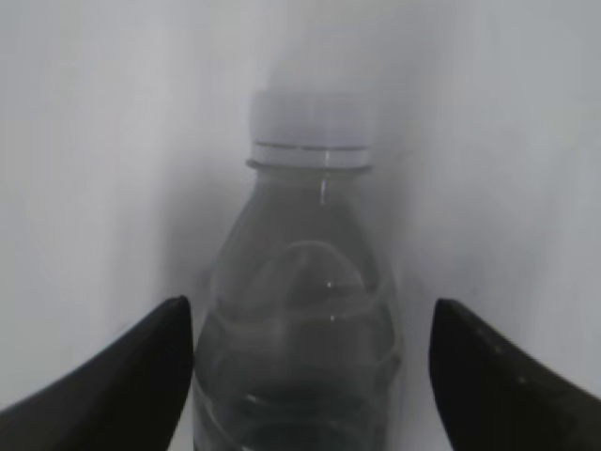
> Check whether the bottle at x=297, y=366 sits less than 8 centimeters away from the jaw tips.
yes
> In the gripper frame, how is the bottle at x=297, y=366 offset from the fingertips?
0.4 centimeters to the left / 2.8 centimeters down / 2.5 centimeters forward
